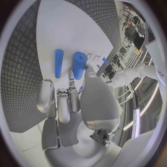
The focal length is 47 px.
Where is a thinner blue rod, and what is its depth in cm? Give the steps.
Position in the image: (58, 63)
Edges: (57, 78), (59, 49)
Size in the image = √((59 − 57)² + (78 − 49)²) = 29 px
True size ≈ 4.8 cm
Distance from the camera = focal length × true size ÷ size in the image = 47 × 4.8 ÷ 29 = 7.8 cm
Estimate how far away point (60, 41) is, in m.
0.063
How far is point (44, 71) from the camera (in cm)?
7.7
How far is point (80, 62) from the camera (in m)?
0.096
